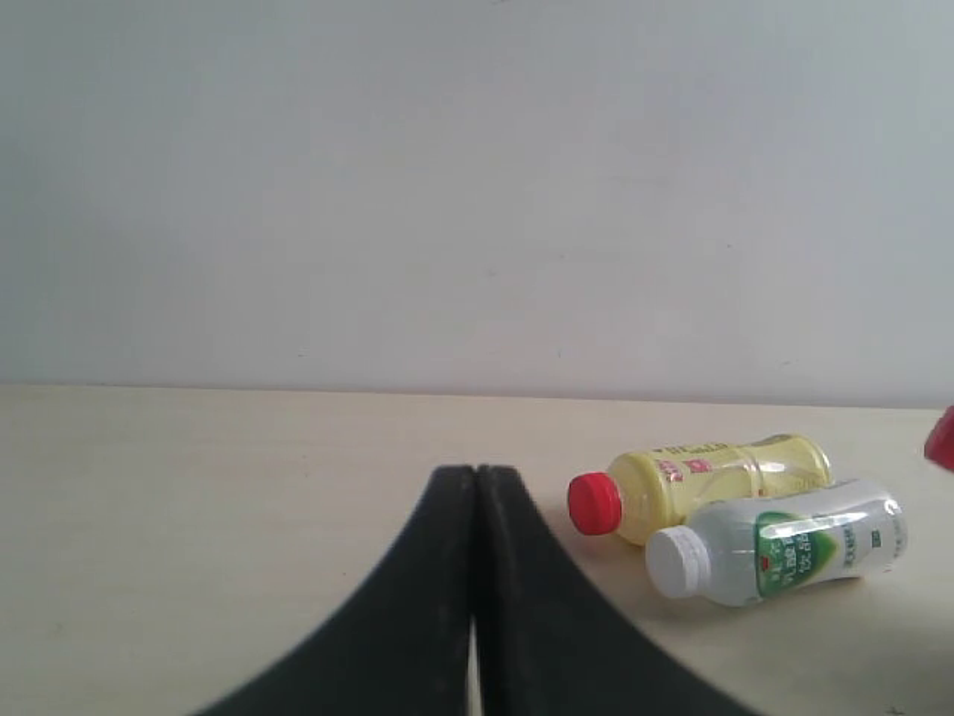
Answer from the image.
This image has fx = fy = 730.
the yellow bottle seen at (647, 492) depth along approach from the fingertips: 31.8cm.
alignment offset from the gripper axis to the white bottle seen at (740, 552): Right 15.5cm and down 20.7cm.
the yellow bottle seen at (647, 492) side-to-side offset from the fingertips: Right 11.4cm.
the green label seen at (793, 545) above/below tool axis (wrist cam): Down 20.9cm.
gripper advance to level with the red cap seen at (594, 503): 31.7cm.
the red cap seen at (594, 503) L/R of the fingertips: Right.
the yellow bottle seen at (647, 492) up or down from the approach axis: Down.
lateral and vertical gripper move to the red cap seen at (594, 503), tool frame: Right 7.8cm and down 21.2cm.
